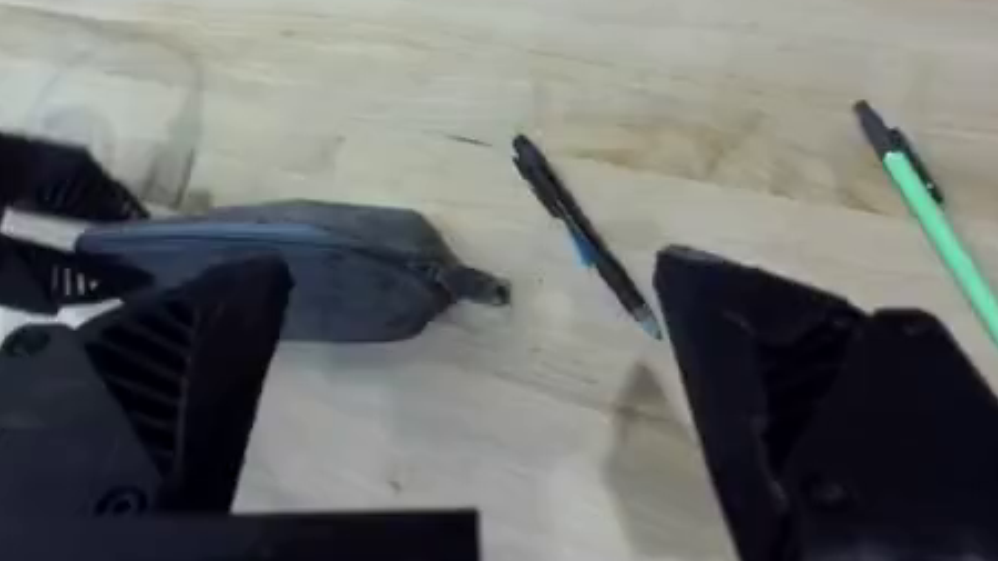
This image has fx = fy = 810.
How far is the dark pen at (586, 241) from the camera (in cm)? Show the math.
True size ≈ 14.3 cm
Endpoints: (515, 141), (655, 338)
Size in pixels = √((655 - 515)² + (338 - 141)²) = 242 px
Distance from the camera = focal length · true size / size in pixels = 810 · 14.3 / 242 = 47.9 cm
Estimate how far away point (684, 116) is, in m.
0.467
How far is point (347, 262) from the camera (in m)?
0.440
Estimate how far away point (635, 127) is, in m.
0.476
